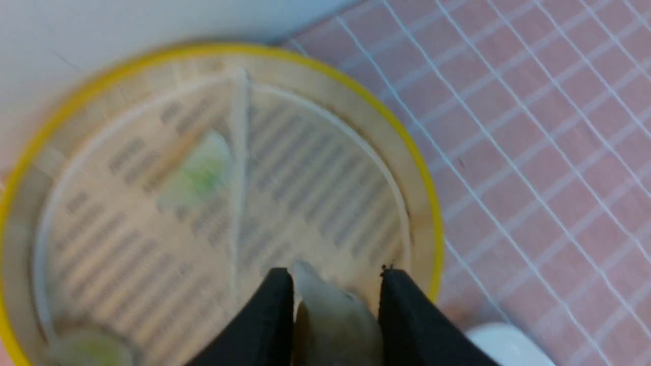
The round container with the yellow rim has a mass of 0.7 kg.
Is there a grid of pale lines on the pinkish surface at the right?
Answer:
Yes, there is.
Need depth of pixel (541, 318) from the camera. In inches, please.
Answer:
13.6
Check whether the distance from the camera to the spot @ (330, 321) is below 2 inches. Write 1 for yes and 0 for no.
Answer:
0
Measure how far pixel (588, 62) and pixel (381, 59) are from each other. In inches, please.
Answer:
7.9
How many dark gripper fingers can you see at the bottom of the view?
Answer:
Two dark fingers.
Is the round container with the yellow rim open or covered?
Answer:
The round container is open at the top.
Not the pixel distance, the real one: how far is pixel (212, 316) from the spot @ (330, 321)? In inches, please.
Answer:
7.6
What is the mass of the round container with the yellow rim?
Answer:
The round container has a mass of 0.7 kg.
